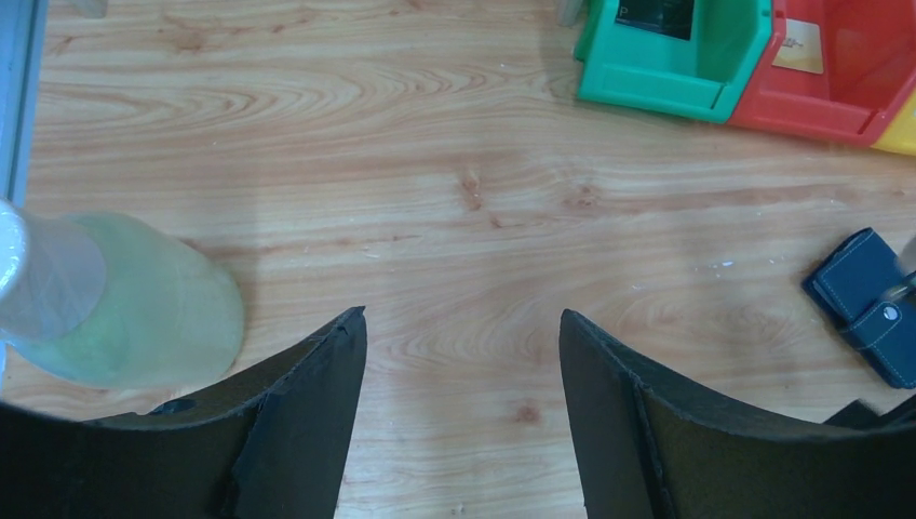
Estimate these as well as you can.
Relative to the white cap located at x=52, y=262, which way, left or right in the camera view, is the gripper's sideways misalignment?
Right.
If you faced the camera, which of your ears, right or left, would be farther from the white cap located at x=52, y=262?
Left.
If an object sitting exactly at the photo's centre swapped places with the card holder located at x=847, y=285, which way would that object move, right or left?
Right.
